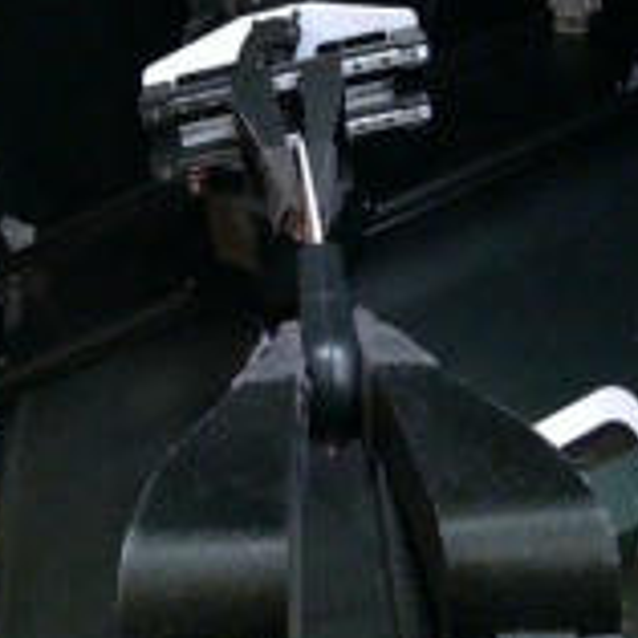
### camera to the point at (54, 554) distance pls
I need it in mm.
The distance between the lens and the point at (54, 554) is 481 millimetres.

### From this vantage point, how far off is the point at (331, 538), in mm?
The distance from the camera to the point at (331, 538) is 434 millimetres.

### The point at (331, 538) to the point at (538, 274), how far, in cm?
The actual distance between the point at (331, 538) and the point at (538, 274) is close to 23.2 centimetres.

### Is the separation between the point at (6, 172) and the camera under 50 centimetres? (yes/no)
No.

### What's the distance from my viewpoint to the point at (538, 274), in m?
From where the picture was taken, the point at (538, 274) is about 0.516 metres away.

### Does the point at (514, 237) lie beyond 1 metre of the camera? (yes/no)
No.

